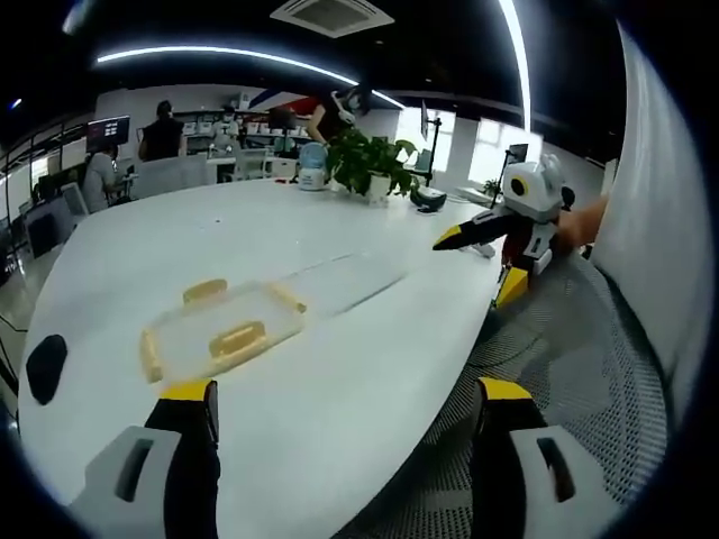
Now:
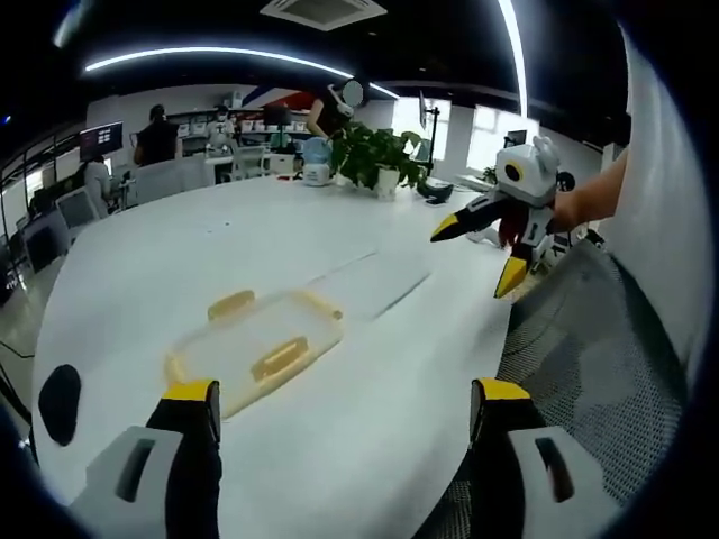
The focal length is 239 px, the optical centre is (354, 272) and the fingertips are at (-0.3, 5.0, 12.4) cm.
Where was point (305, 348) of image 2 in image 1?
[261, 333]
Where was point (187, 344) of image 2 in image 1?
[162, 323]
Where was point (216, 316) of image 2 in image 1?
[191, 299]
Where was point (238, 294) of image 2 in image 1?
[212, 282]
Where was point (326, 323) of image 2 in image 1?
[289, 315]
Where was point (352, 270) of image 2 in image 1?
[326, 269]
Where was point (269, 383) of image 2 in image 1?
[225, 361]
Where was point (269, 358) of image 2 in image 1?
[226, 337]
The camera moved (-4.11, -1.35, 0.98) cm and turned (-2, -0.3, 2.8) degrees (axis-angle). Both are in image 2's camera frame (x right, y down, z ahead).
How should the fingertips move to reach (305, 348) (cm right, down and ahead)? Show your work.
Same point in image 1: (261, 333)
Lens distortion: too large to triangulate
Depth by eye ≈ 20.8 cm
Right of the camera ≈ -4.5 cm
Down from the camera ≈ 7.0 cm
From the fingertips = (right, down, depth) − fingertips = (-4.5, 7.0, 20.8) − (-0.3, 5.0, 12.4) = (-4.2, 2.0, 8.4) cm
Between the fingers? no
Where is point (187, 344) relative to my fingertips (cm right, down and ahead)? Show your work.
Same point in image 1: (162, 323)
Lens distortion: too large to triangulate
Depth by eye ≈ 20.5 cm
Right of the camera ≈ -18.3 cm
Down from the camera ≈ 7.9 cm
From the fingertips = (right, down, depth) − fingertips = (-18.3, 7.9, 20.5) − (-0.3, 5.0, 12.4) = (-18.0, 2.9, 8.1) cm
Between the fingers? no
